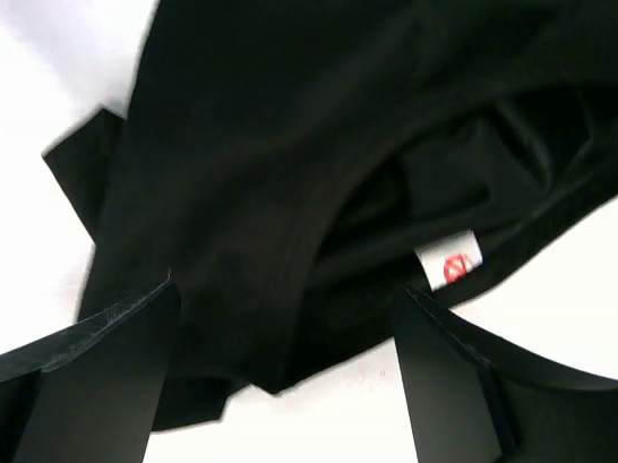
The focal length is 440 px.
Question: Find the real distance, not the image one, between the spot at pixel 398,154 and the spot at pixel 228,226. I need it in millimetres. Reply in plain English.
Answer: Somewhere around 74 mm.

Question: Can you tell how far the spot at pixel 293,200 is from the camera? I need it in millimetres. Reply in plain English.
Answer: I'd say 174 mm.

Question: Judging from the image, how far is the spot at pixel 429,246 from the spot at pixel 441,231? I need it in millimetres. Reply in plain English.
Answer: About 10 mm apart.

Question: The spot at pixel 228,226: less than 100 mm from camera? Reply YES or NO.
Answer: NO

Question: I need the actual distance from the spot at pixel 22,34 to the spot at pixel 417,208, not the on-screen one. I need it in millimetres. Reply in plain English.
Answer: 191 mm

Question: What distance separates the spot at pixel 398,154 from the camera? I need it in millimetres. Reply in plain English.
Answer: Close to 176 mm.

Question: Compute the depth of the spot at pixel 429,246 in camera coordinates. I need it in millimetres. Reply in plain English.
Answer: It's 193 mm away.

